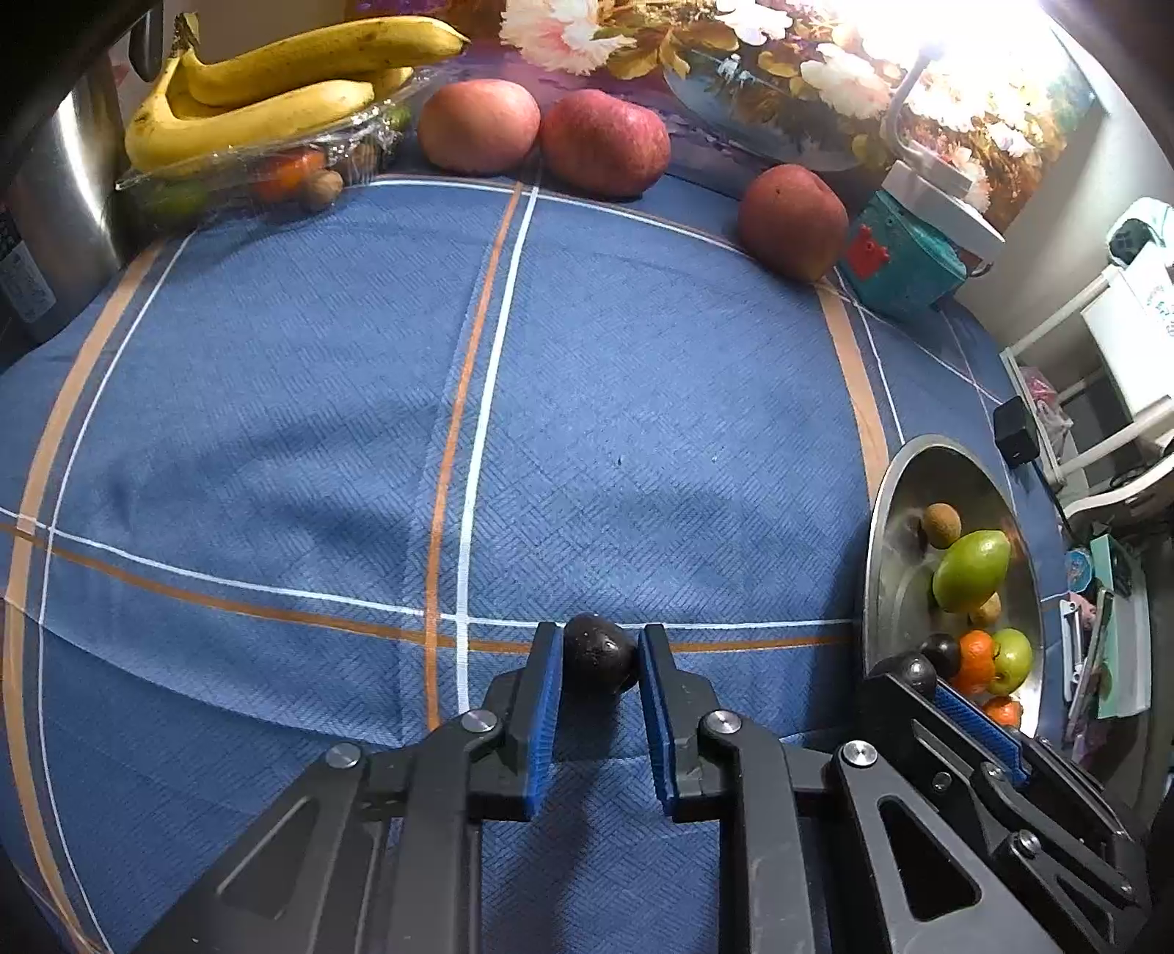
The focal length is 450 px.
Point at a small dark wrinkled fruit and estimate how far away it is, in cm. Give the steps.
Location: (596, 650)
Opposite edges: (600, 616), (600, 692)
Size in pixels = 692 − 616 = 76 px
True size ≈ 2.2 cm
Distance = focal length × true size / size in pixels = 450 × 2.2 / 76 = 13.0 cm
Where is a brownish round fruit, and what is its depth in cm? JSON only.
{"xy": [792, 223], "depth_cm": 20.7}
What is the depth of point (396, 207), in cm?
17.9
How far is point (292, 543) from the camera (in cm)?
12.3
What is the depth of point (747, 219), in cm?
22.7
